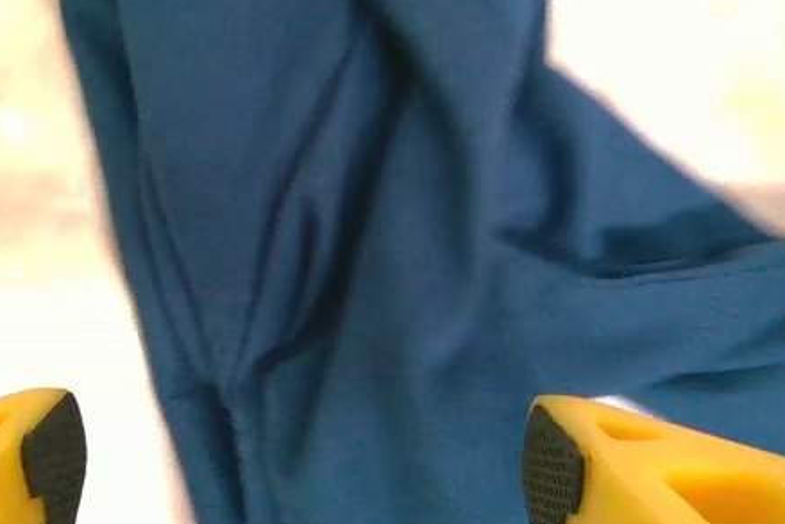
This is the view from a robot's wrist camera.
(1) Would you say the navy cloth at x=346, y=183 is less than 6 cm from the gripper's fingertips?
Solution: No
